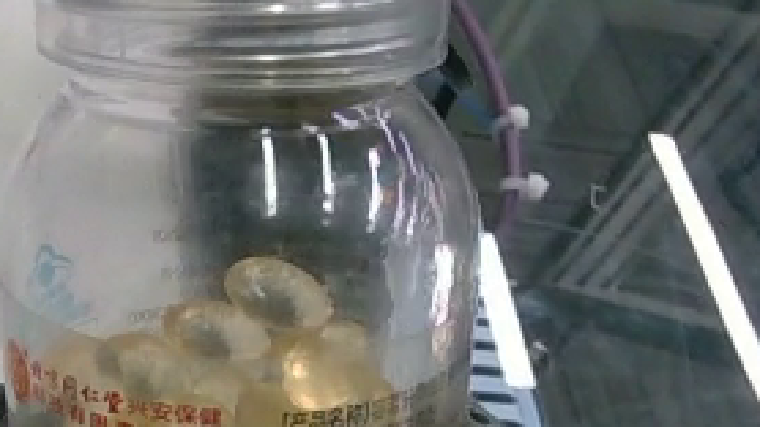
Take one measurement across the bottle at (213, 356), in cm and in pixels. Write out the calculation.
True size: about 4.7 cm
Opposite edges: (2, 340), (468, 376)
Size in the image = sqrt((468 - 2)^2 + (376 - 340)^2) = 467 px
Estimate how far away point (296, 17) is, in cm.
8.7
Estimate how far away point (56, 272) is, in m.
0.099
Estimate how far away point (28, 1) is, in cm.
43.6
